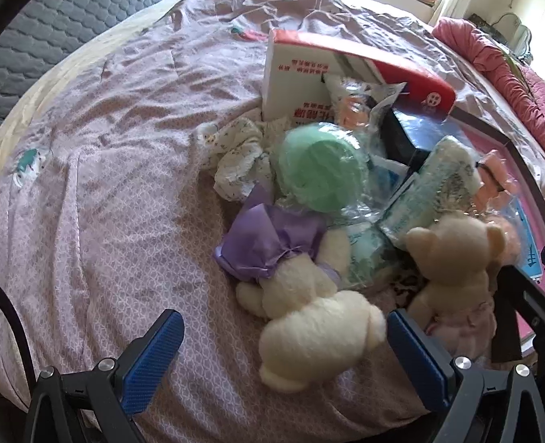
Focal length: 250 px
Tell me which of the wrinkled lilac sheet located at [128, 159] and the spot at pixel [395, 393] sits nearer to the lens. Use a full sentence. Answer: Between the wrinkled lilac sheet located at [128, 159] and the spot at pixel [395, 393], the one more in the foreground is the spot at pixel [395, 393].
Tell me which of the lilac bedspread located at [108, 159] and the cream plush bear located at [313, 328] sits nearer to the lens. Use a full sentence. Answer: Between the lilac bedspread located at [108, 159] and the cream plush bear located at [313, 328], the one more in the foreground is the cream plush bear.
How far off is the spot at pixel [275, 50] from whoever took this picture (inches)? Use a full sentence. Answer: The spot at pixel [275, 50] lies at roughly 6.1 inches from the camera.
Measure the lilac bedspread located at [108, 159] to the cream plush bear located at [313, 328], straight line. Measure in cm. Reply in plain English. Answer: Straight-line distance, the lilac bedspread located at [108, 159] to the cream plush bear located at [313, 328]: 19.4 centimeters.
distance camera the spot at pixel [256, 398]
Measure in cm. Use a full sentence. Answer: From where the picture was taken, the spot at pixel [256, 398] is about 10.3 centimeters away.
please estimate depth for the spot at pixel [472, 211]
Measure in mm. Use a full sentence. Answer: From the lens, the spot at pixel [472, 211] is about 105 millimeters away.
